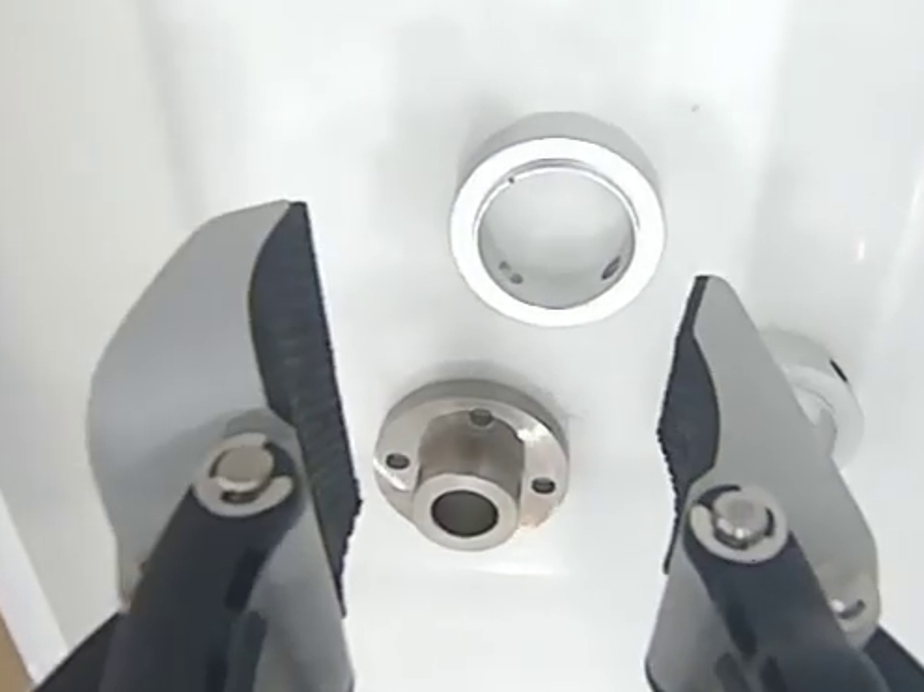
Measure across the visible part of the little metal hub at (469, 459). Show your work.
True size: about 4.7 cm
Endpoints: (430, 384), (511, 538)
Size in the image = sqrt((511 - 430)^2 + (538 - 384)^2) = 174 px
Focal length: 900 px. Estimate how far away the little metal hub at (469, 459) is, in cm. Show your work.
Distance = focal length * true size / size in the image = 900 * 4.7 / 174 = 24.3 cm
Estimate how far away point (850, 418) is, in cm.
22.9
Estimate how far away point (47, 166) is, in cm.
22.1
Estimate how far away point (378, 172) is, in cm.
21.5
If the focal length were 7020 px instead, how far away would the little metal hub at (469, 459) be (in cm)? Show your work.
Distance = focal length * true size / size in the image = 7020 * 4.7 / 174 = 189.6 cm
